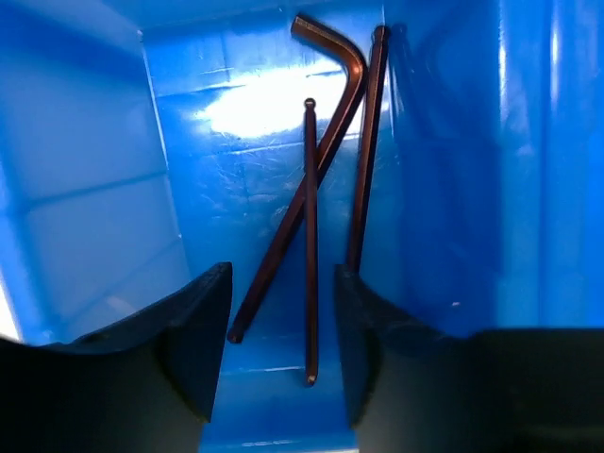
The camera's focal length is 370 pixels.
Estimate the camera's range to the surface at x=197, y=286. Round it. 12 centimetres.
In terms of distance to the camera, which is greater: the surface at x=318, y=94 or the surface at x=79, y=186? The surface at x=318, y=94.
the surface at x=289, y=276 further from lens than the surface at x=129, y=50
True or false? True.
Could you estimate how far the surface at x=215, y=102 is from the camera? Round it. 19 centimetres.
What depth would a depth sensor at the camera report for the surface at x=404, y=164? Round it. 19 centimetres.
